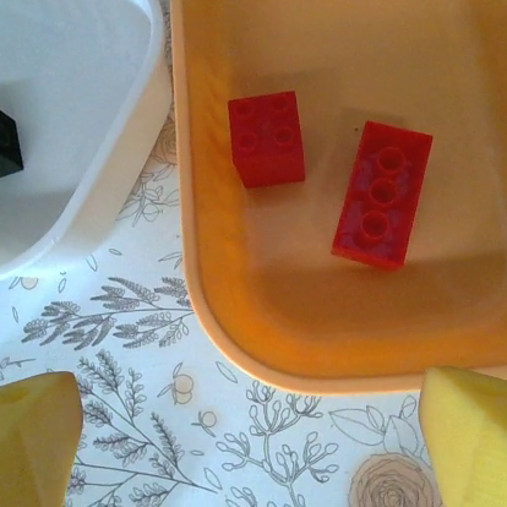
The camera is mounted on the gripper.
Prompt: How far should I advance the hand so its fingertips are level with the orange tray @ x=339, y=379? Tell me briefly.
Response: Looks like 0.056 m.

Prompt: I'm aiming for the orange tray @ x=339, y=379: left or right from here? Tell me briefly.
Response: My answer: right.

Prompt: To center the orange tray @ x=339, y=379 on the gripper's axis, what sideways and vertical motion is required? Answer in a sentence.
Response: Move the gripper 0.032 m to the right and 0.051 m down.

